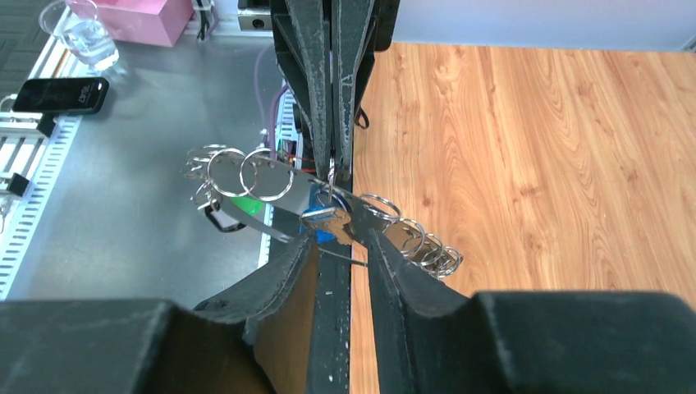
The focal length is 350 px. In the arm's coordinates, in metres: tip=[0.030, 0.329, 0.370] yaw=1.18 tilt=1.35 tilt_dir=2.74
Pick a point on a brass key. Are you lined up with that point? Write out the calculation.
Brass key: pixel (329, 219)
Where the gripper would land if it went straight down: (330, 329)
Offset right in the picture ≈ -0.001 m
Offset up in the picture ≈ 0.013 m
Picture right, in the arm's axes = (cos(yaw), sin(yaw)) = (cos(1.18), sin(1.18)) = (0.381, 0.925)
Picture up, in the arm's axes = (-sin(yaw), cos(yaw)) = (-0.925, 0.381)
Move = offset right × picture right + offset up × picture up = -0.001 × (0.381, 0.925) + 0.013 × (-0.925, 0.381) = (-0.012, 0.004) m
Target = tip + move = (0.030, 0.329) + (-0.012, 0.004) = (0.018, 0.333) m
Distance to move = √((-0.012)² + 0.004²) = 0.013 m
Lined up (within 0.02 m)? 0.013 < 0.02, so yes
